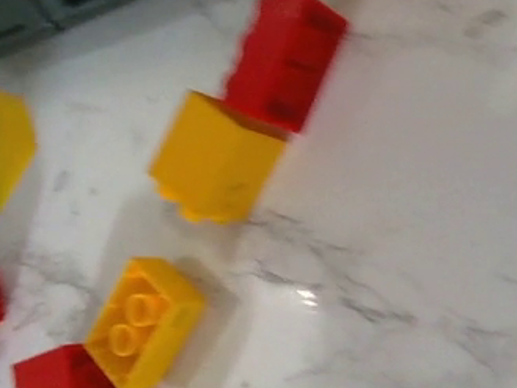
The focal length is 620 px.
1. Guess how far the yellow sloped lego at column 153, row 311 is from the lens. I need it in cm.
25.3 centimetres
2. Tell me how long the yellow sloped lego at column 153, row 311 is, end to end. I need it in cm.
5.2 centimetres
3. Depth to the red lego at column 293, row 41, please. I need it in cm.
21.7 centimetres
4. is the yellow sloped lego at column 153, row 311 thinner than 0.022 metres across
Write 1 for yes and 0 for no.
0
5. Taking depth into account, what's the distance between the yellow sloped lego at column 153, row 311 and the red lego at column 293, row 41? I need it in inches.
4.8 inches
